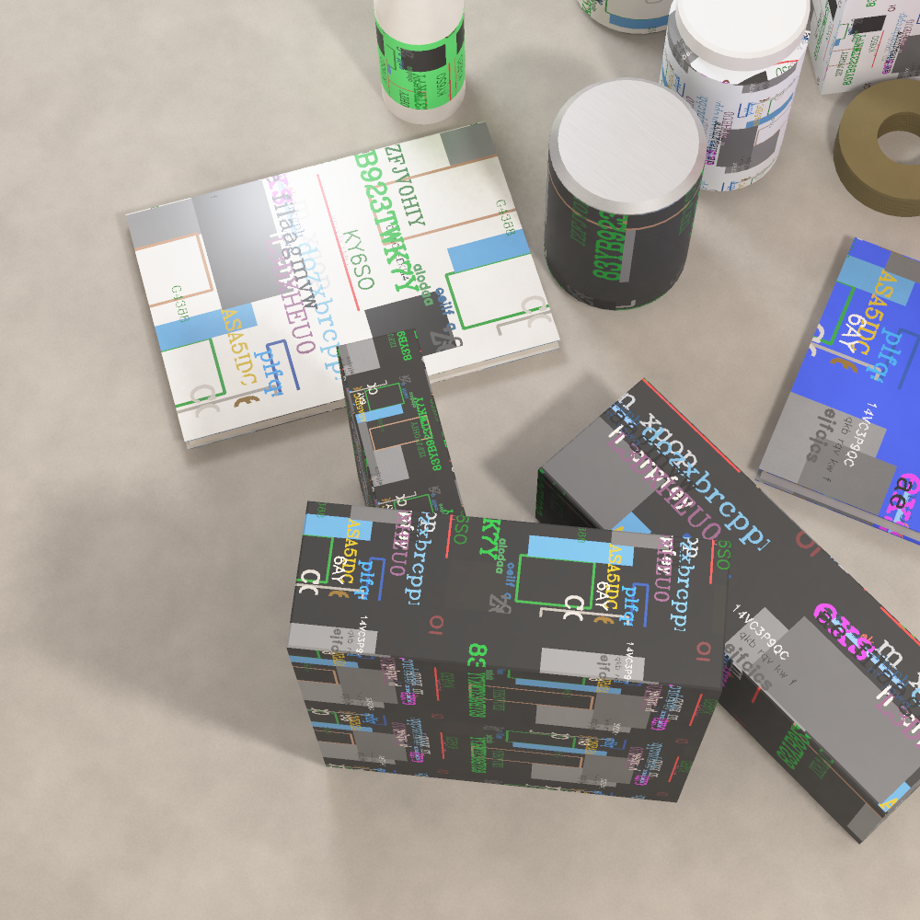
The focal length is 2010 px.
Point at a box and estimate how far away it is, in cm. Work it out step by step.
Location: (508, 649)
Edge pixels: (288, 632), (722, 673)
Size in pixels = √((722 - 288)² + (673 - 632)²) = 436 px
Actual size ≈ 16.4 cm
Depth = focal length × actual size / size in pixels = 2010 × 16.4 / 436 = 75.6 cm
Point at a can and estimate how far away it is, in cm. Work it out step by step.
Location: (622, 192)
Edge pixels: (546, 190), (698, 198)
Size in pixels = √((698 - 546)² + (198 - 190)²) = 152 px
Actual size ≈ 7.2 cm
Depth = focal length × actual size / size in pixels = 2010 × 7.2 / 152 = 95.2 cm
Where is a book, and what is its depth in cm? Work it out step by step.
Location: (337, 280)
Edge pixels: (156, 332), (522, 233)
Size in pixels = √((522 - 156)² + (332 - 233)²) = 379 px
Actual size ≈ 19.4 cm
Depth = focal length × actual size / size in pixels = 2010 × 19.4 / 379 = 102.9 cm
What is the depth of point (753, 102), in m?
0.971
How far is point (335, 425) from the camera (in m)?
1.011
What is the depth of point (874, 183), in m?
1.036
